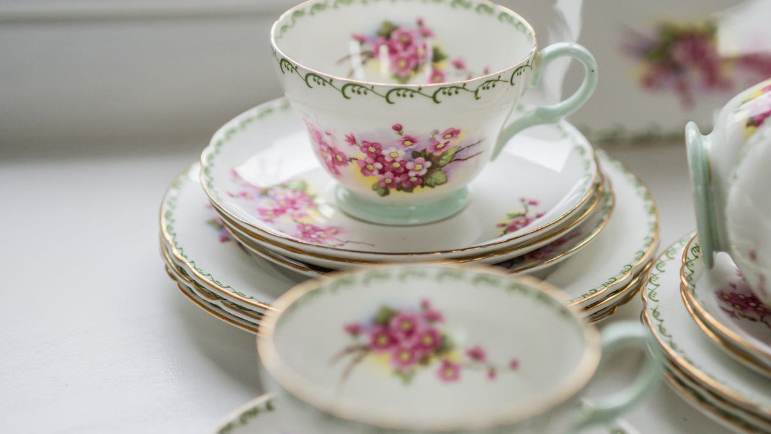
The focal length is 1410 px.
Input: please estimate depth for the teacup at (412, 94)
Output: Estimated at 17.1 in.
